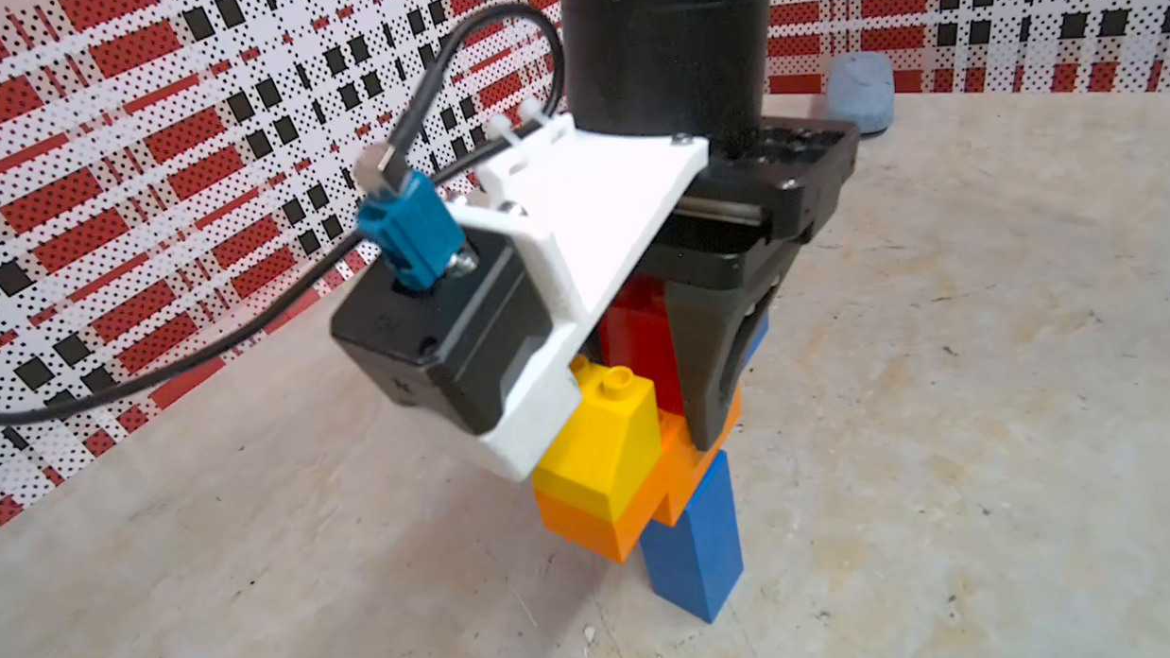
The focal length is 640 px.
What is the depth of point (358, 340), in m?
0.118
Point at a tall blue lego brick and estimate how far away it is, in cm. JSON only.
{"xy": [694, 551], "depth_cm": 26.2}
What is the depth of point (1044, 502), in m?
0.291
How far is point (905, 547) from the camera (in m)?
0.291
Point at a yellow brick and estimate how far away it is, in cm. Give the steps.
Position in the image: (599, 460)
Endpoints: (581, 510), (630, 370)
Size in pixels = √((630 - 581)² + (510 - 370)²) = 148 px
Actual size ≈ 4.2 cm
Depth = focal length × actual size / size in pixels = 640 × 4.2 / 148 = 18.2 cm
